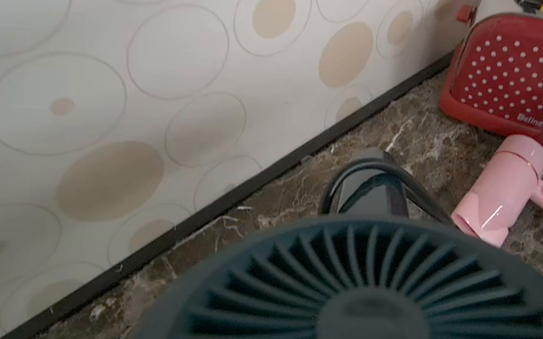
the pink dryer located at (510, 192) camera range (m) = 0.447
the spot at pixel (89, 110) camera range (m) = 0.417
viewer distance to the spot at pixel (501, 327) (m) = 0.059
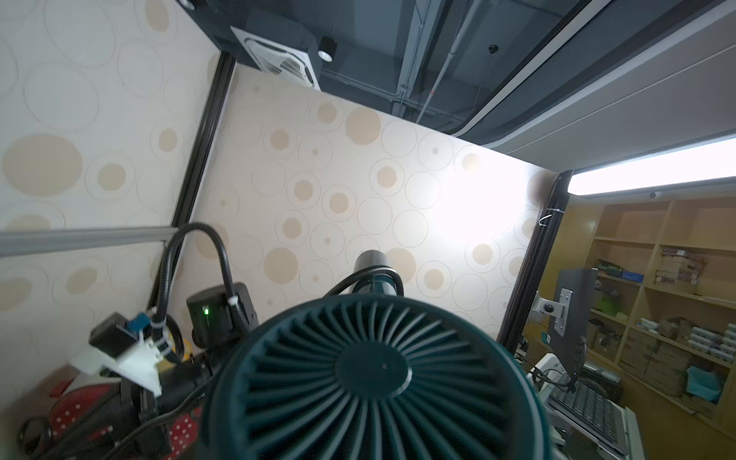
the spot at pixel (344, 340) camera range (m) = 0.070
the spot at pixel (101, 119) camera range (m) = 0.503
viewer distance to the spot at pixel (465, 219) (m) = 0.761
